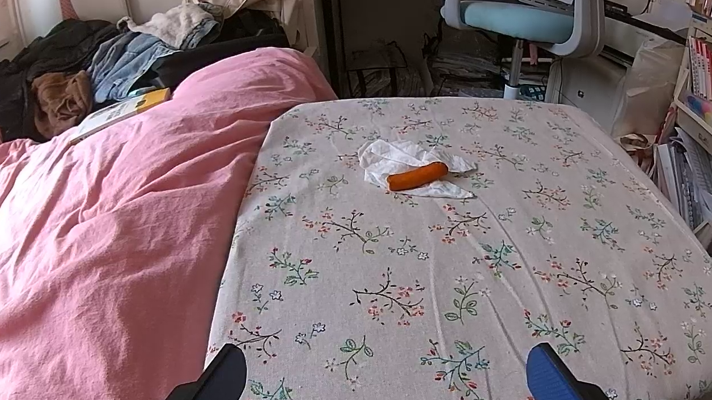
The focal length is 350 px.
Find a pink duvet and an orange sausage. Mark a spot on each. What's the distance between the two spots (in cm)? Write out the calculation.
Pink duvet: at (104, 237), depth ≈ 24.1 cm
Orange sausage: at (401, 181), depth ≈ 33.9 cm
Offset in the image plane ≈ 27.5 cm
Depth offset = 33.9 − 24.1 = 9.8 cm
Straight-line distance = √(offset in the image plane² + depth offset²) = √(27.5² + 9.8²) = 29.2 cm
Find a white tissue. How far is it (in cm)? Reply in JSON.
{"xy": [381, 158], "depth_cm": 36.6}
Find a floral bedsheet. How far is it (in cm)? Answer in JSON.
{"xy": [385, 319], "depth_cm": 24.2}
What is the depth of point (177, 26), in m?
0.605
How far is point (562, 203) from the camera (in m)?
0.330
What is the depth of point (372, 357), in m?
0.221
